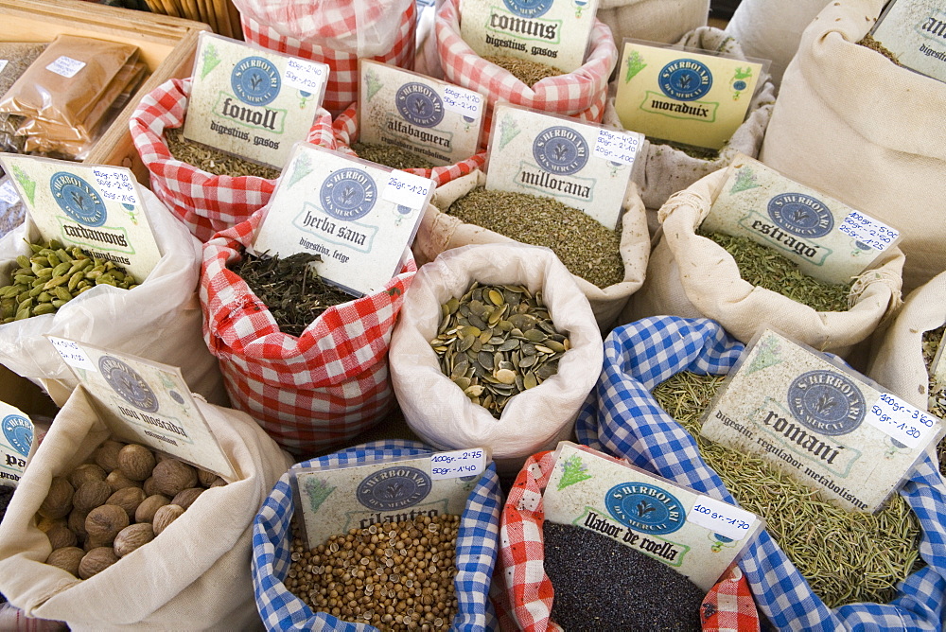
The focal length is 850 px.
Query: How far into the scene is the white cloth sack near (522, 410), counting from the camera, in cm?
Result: 42.5
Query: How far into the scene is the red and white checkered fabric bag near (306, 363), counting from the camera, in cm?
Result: 43.7
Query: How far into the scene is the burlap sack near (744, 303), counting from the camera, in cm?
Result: 46.7
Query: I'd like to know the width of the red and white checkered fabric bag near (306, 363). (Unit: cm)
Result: 12.2
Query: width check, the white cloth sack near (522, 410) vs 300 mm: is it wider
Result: no
